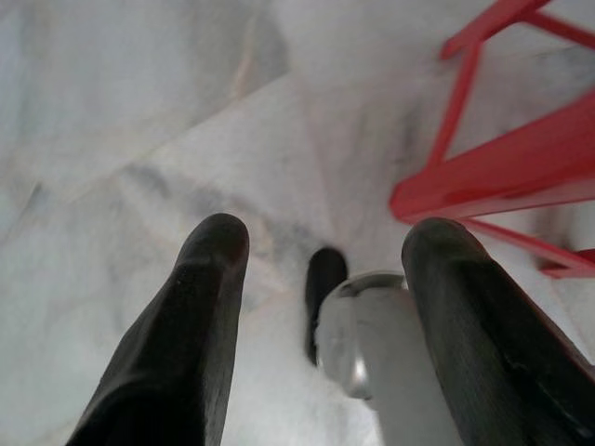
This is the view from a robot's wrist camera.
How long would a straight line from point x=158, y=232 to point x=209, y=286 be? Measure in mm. Around 621 millimetres, point to point.
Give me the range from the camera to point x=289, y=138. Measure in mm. Point x=289, y=138 sits about 651 millimetres away.
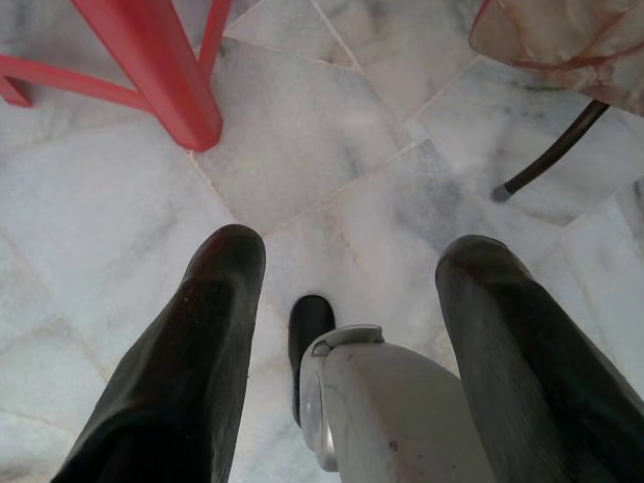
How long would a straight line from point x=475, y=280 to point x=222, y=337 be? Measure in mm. Around 51 millimetres, point to point.
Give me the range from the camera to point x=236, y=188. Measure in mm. Point x=236, y=188 sits about 651 millimetres away.
